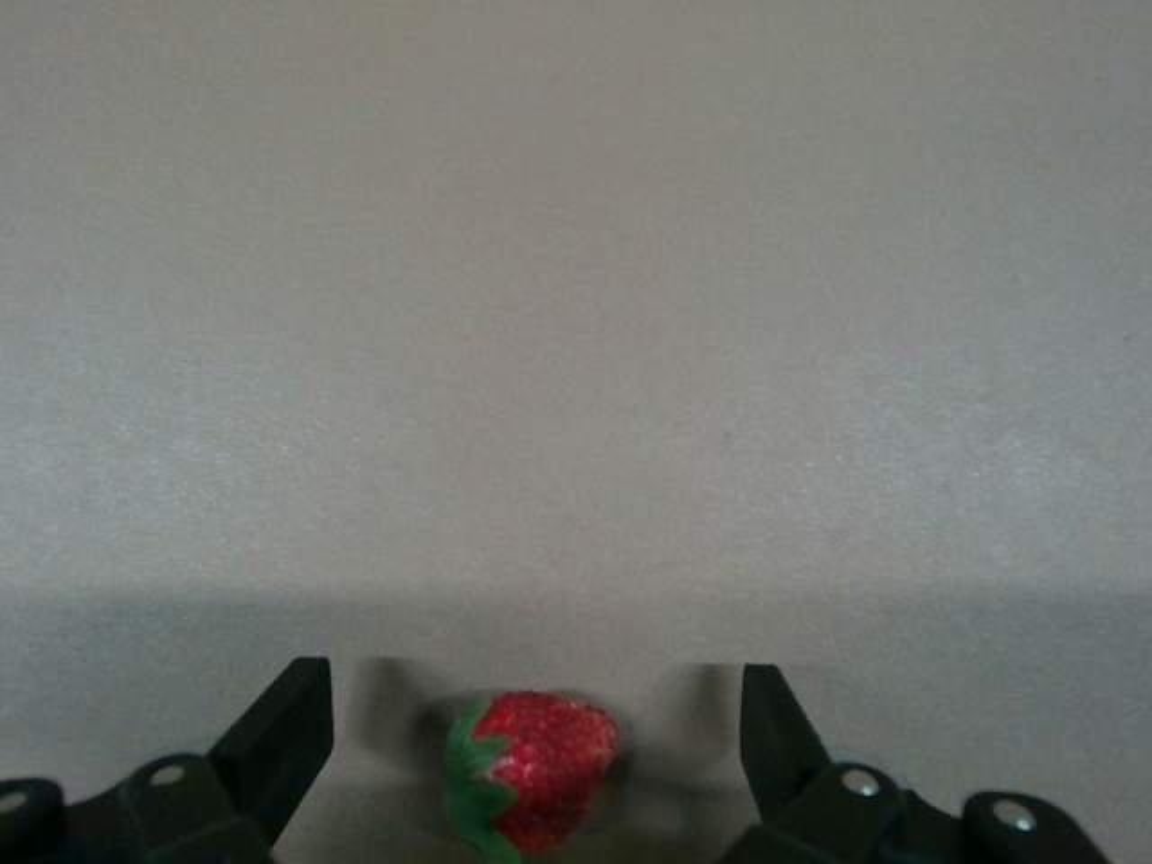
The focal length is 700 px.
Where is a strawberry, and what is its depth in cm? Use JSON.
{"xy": [530, 756], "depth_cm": 13.7}
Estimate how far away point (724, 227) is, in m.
0.171
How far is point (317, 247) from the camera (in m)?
0.172
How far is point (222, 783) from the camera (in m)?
0.103
